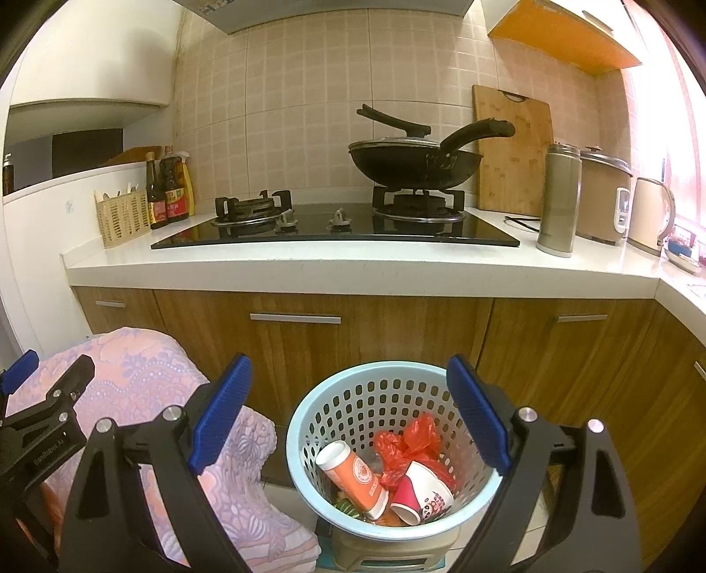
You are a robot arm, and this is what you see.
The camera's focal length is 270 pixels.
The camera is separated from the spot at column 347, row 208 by 28.0 inches.
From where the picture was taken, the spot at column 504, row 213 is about 29.7 inches away.
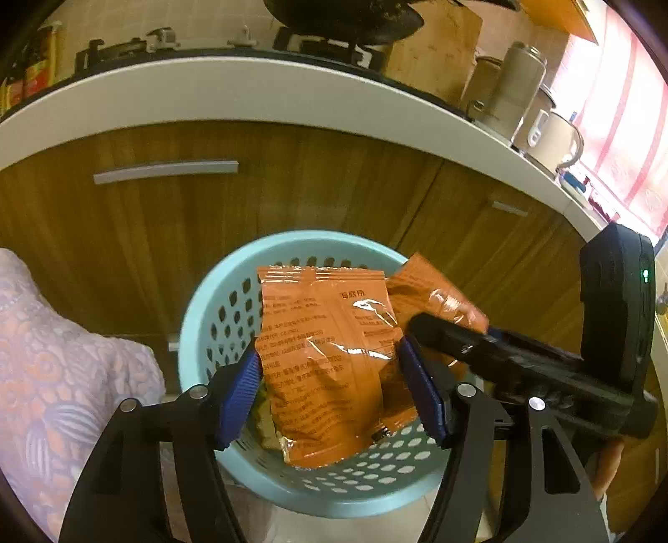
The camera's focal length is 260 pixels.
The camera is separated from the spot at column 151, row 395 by 6.3 inches.
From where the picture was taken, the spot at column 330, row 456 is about 4.0 inches away.
